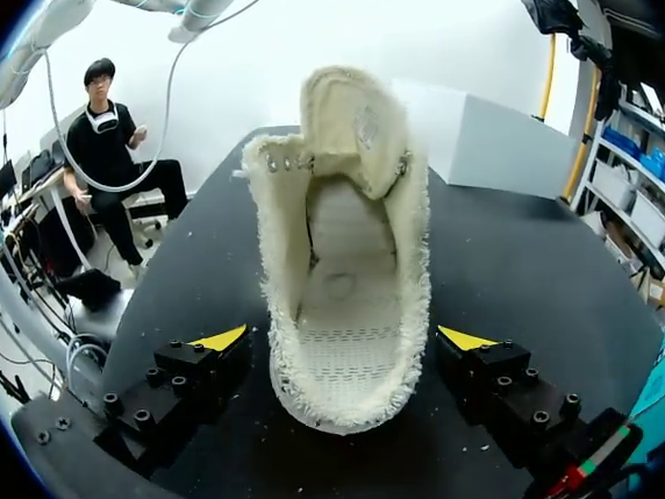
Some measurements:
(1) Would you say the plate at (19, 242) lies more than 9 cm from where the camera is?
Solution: I can't spot any plate.
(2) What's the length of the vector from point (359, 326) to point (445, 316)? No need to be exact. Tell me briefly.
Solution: Close to 7 cm.
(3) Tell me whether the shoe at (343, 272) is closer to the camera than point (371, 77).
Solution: no
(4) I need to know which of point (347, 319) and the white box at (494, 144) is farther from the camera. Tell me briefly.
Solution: It's the white box at (494, 144).
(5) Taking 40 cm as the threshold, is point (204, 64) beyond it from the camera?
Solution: yes
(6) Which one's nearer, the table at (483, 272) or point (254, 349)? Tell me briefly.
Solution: I'd say point (254, 349).
